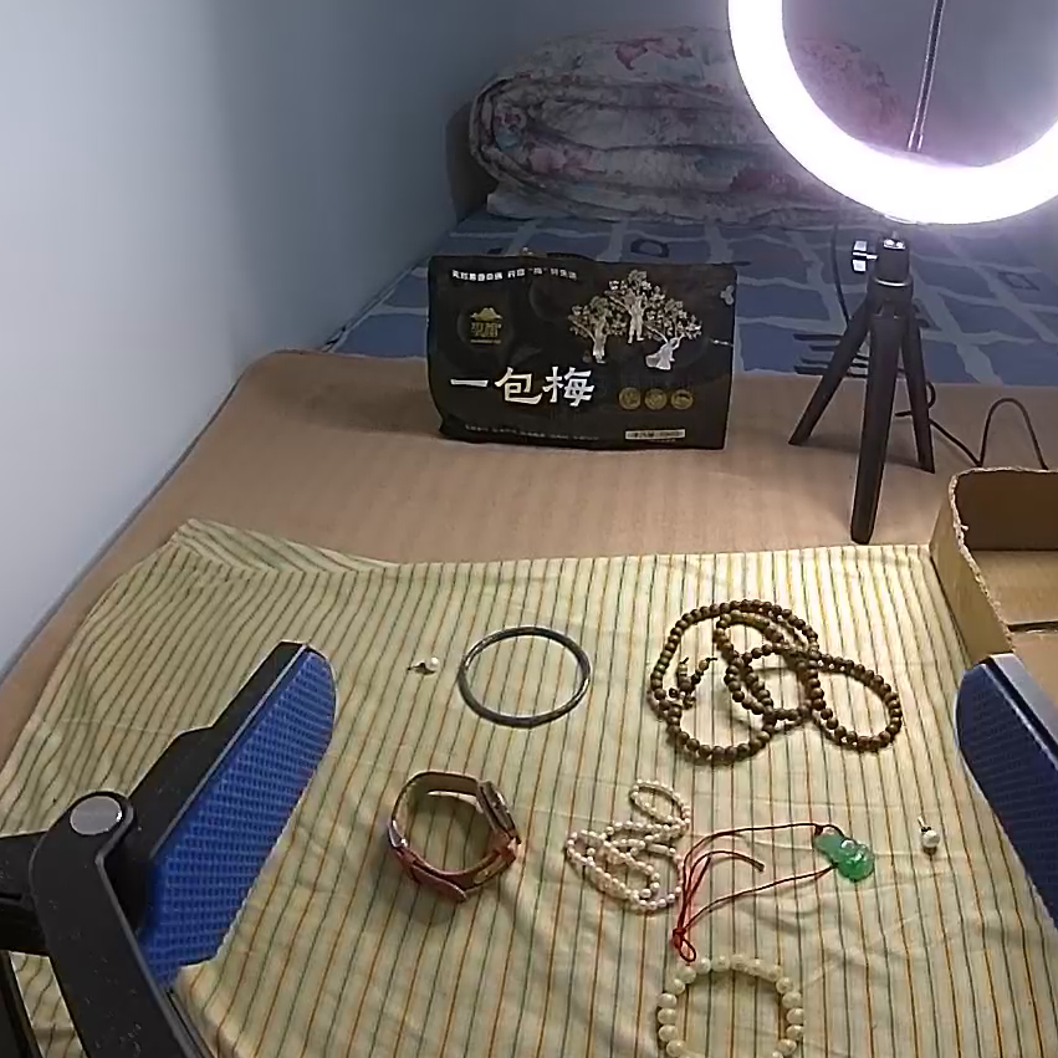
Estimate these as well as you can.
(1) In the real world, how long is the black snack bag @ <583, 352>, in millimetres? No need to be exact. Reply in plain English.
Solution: 237 mm or so.
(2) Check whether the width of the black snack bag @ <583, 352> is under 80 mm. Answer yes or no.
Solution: No
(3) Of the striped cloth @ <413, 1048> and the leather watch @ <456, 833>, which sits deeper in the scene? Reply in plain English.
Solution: The leather watch.
